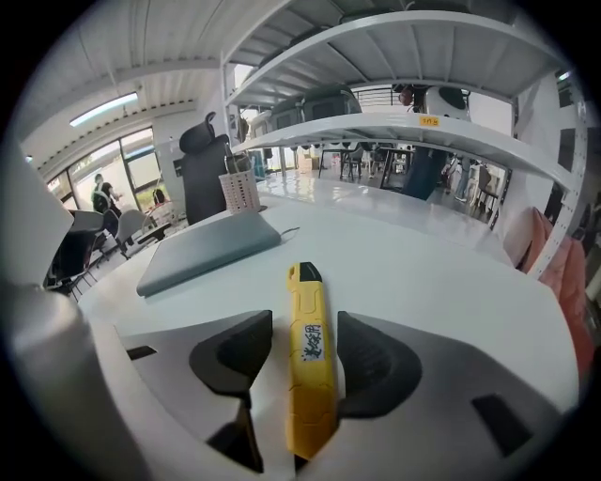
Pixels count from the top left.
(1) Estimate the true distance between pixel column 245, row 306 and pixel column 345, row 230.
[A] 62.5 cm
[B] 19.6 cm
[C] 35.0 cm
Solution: B
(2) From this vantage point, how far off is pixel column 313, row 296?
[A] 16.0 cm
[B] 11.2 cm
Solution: B
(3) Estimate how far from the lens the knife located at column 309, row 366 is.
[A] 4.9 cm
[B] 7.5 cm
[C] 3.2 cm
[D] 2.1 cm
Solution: B
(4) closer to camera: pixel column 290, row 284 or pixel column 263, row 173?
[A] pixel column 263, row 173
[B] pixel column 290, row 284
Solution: B
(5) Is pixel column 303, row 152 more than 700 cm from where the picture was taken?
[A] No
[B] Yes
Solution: A
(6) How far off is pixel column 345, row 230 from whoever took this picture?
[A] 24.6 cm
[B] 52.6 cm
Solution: A
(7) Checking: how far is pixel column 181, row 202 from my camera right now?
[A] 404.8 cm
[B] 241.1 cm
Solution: B
